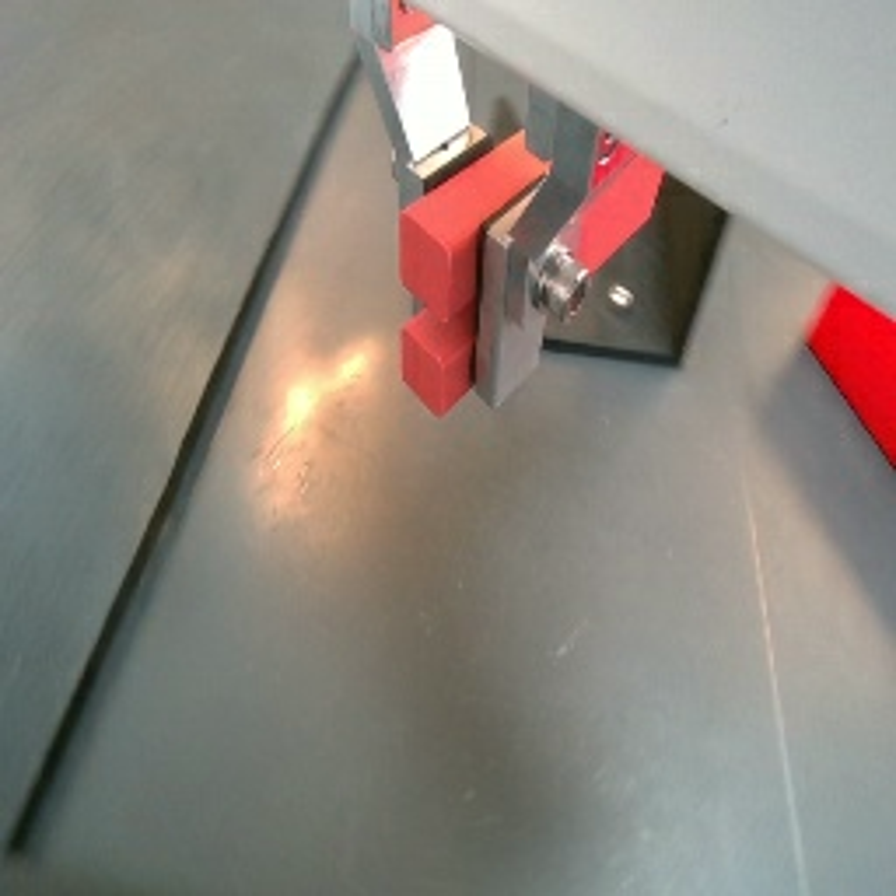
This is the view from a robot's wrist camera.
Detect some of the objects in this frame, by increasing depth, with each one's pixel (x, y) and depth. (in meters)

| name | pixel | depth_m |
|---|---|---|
| red object | [435, 355] | 0.136 |
| red object | [852, 341] | 0.247 |
| black metal plate | [666, 264] | 0.287 |

